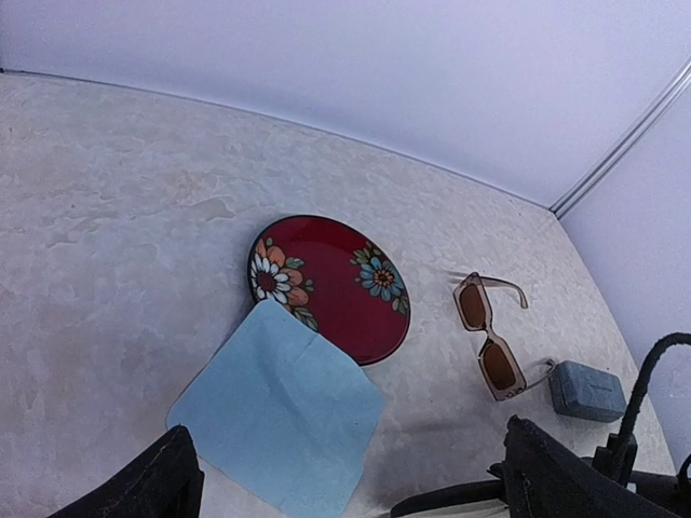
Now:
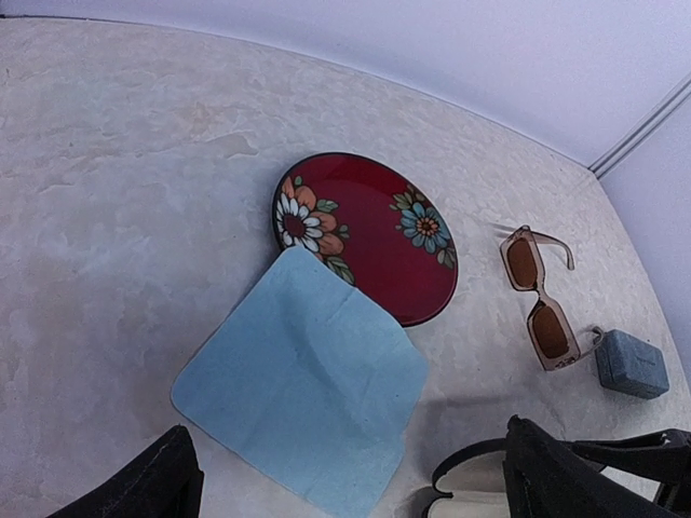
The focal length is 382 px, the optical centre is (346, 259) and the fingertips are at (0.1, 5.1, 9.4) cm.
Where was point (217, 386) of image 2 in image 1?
[204, 415]
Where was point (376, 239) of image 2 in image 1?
[337, 290]
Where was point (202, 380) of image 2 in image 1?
[191, 410]
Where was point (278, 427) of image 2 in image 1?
[255, 449]
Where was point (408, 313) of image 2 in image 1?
[365, 353]
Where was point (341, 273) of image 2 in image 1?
[307, 321]
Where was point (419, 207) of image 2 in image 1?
[376, 261]
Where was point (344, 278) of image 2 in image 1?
[309, 326]
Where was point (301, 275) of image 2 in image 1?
[272, 324]
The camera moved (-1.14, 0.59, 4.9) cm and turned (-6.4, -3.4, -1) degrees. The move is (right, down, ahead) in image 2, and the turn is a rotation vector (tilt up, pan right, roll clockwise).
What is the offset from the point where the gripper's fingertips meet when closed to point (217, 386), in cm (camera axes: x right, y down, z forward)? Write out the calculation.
In image 1: (204, 415)
Lens distortion: too large to triangulate
Depth by eye: about 19.9 cm
Right of the camera: about -7.3 cm
Down from the camera: about 7.2 cm
From the fingertips = (right, down, depth) - fingertips = (-7.3, 7.2, 19.9) - (0.1, 5.1, 9.4) = (-7.4, 2.1, 10.5) cm
If I closed now, would that point be between the fingertips? no
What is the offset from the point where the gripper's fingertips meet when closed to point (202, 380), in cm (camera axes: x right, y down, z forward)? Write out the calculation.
In image 1: (191, 410)
Lens distortion: too large to triangulate
Depth by eye: about 19.7 cm
Right of the camera: about -8.1 cm
Down from the camera: about 6.8 cm
From the fingertips = (right, down, depth) - fingertips = (-8.1, 6.8, 19.7) - (0.1, 5.1, 9.4) = (-8.2, 1.7, 10.3) cm
If I closed now, would that point be between the fingertips? no
